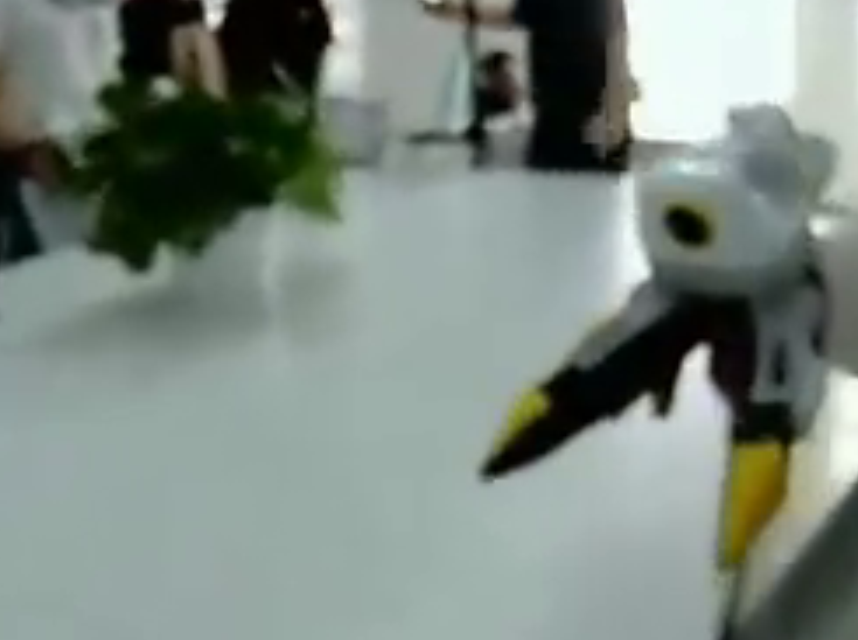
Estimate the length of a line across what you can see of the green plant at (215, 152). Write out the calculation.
True span ≈ 31.3 cm
Edges: (69, 190), (316, 126)
Span in the image = sqrt((316 - 69)^2 + (190 - 126)^2) = 255 px
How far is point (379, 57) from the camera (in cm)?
512.5
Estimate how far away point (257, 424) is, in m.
0.63
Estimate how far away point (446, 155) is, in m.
2.06
